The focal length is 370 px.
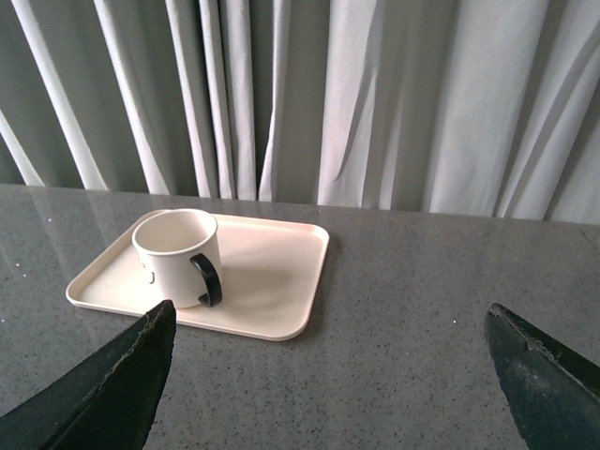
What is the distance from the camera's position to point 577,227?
580 millimetres

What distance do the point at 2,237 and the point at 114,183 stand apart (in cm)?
20.3

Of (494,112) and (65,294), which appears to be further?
(494,112)

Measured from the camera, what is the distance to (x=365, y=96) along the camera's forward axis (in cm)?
50.3

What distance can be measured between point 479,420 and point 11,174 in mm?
896

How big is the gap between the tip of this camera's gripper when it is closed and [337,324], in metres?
0.327

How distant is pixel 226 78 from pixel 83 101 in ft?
0.867

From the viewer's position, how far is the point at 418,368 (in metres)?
0.365

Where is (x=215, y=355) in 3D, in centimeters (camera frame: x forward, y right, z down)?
(38.1, -8.7, 12.9)

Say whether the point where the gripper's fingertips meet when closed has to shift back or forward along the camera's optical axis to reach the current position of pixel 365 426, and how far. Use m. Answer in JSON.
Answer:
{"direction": "forward", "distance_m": 0.216}

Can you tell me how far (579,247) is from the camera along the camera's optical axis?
533 mm

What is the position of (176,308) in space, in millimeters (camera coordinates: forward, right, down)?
(436, -145, 93)

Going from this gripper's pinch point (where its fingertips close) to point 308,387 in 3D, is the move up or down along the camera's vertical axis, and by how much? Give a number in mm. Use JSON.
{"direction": "down", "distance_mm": 126}

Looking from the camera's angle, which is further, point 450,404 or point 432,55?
point 432,55

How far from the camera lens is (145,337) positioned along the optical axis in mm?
81

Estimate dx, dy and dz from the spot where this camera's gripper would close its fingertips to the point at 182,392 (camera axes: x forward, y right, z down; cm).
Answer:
(24.6, -11.8, 13.0)

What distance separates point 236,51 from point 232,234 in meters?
0.265

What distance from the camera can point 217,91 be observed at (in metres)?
0.558

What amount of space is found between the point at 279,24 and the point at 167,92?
236 mm

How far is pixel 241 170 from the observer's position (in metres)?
0.640

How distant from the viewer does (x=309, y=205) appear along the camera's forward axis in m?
0.654

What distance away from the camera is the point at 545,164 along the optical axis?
0.528 metres

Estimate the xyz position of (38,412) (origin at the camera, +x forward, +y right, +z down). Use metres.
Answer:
(0.061, -0.043, 0.030)

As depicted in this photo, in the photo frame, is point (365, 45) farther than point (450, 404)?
Yes

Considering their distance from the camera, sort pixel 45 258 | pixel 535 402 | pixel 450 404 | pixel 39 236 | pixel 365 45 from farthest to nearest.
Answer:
1. pixel 39 236
2. pixel 45 258
3. pixel 365 45
4. pixel 450 404
5. pixel 535 402

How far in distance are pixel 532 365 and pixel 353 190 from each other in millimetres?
541

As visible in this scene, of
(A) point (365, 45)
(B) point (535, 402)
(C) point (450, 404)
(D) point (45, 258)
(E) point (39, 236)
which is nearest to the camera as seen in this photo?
(B) point (535, 402)
